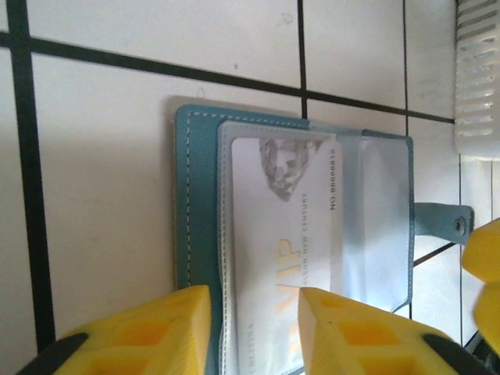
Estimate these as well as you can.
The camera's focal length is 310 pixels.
[request] 2 cm forward along the gripper axis — would that still leave it short of the white VIP card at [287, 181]? Yes or no?
[reply] Yes.
[request] To aim at the white VIP card, where should the TCP go, across and up or down, in cm? Answer in a sentence.
[reply] In its own frame, the gripper should go toward the white VIP card by 1.2 cm to the right and 2.5 cm up.
